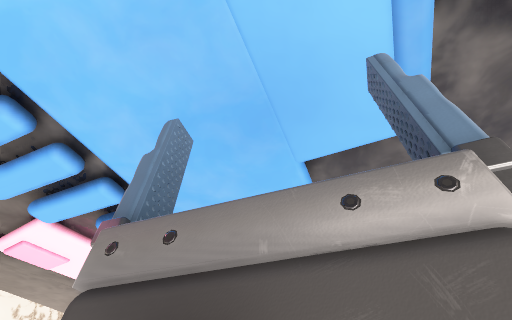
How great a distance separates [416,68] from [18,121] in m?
0.378

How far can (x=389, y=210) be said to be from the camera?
0.057 m

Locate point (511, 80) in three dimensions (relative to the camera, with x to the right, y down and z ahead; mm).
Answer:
(245, -76, 244)

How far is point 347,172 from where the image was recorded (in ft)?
1.096

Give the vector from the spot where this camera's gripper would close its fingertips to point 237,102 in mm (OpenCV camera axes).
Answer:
(-25, -21, 88)

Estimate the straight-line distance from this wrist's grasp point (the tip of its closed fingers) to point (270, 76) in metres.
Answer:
0.081

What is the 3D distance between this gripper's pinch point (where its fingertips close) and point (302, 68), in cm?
8.5

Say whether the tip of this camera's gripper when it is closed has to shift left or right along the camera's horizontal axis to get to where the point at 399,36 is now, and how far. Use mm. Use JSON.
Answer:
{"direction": "right", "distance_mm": 102}

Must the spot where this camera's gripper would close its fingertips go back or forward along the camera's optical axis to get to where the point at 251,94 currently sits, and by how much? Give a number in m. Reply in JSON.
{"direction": "forward", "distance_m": 0.082}

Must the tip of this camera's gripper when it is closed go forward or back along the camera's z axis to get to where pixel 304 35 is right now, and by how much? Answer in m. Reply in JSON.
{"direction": "forward", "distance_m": 0.047}

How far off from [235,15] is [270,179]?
183 millimetres

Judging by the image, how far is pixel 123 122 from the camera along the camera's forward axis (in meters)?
0.256

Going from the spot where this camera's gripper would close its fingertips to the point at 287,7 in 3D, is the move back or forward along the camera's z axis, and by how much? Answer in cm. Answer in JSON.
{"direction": "forward", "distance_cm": 3.4}

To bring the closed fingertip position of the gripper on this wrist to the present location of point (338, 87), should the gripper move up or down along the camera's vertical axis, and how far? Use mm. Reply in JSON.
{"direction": "up", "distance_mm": 32}

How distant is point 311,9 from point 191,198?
25.6cm

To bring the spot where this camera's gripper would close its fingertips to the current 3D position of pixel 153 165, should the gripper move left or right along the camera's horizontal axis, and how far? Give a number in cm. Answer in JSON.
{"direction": "left", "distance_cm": 5.9}

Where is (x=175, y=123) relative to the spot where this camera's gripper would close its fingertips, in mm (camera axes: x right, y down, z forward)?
(-56, 11, 2)

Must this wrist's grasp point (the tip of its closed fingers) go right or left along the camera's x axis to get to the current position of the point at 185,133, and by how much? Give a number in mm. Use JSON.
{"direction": "left", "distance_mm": 52}

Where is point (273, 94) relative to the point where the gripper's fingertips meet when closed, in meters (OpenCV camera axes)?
(0.008, -0.027, 0.082)

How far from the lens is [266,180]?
314mm
